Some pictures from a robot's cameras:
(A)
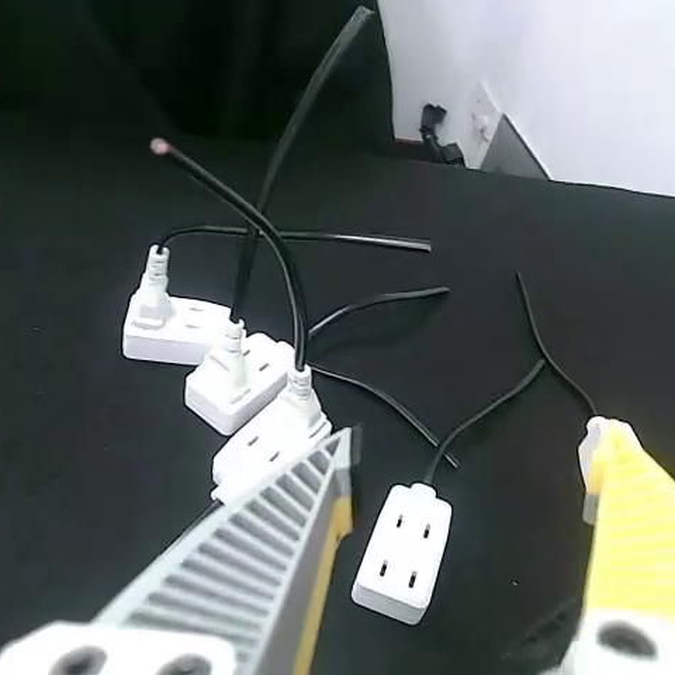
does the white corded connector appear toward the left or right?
Left
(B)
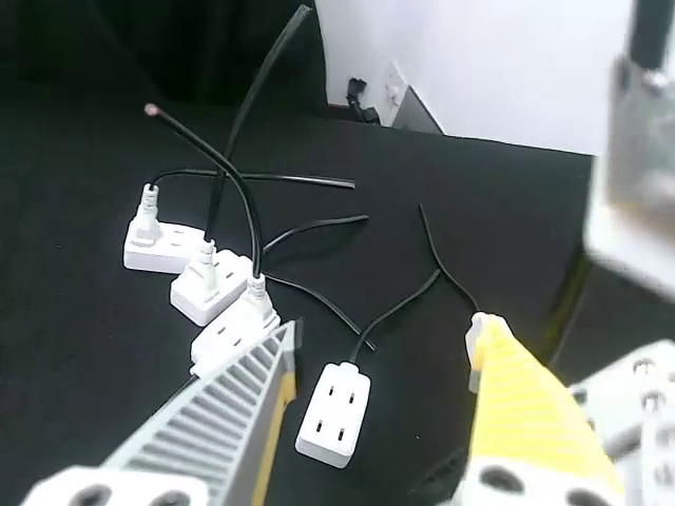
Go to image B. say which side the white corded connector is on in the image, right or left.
Left
